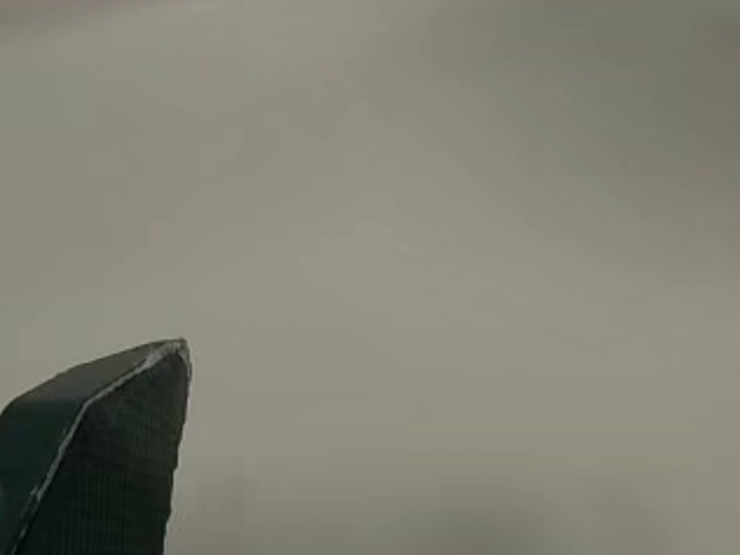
### the camera and the spot at 113,506 more than 0.1 m apart?
no

### How far are the spot at 99,378 and the spot at 176,350 from each other?
About 0.014 m apart.

### From the camera, how far is the spot at 73,478?
0.070 m.

### Can you tell how far the spot at 99,378 is from the camera?
Estimated at 0.085 m.

### I'd like the distance from the camera to the spot at 176,350.
It's roughly 0.098 m from the lens.

### Tell me how far it is between the spot at 73,478 and the spot at 113,506.
Roughly 0.008 m in a straight line.

